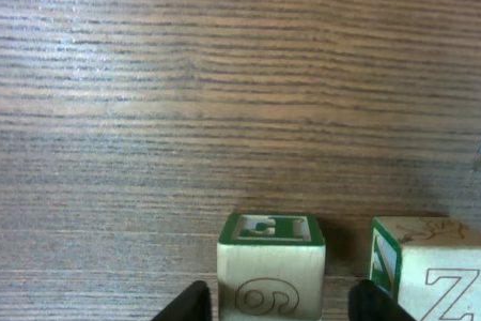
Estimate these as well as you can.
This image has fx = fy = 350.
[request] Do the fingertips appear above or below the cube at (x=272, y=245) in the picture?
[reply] below
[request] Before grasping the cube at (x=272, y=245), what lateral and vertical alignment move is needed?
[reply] 3 millimeters left, 14 millimeters up
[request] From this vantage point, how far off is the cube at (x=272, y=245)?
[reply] about 94 millimeters
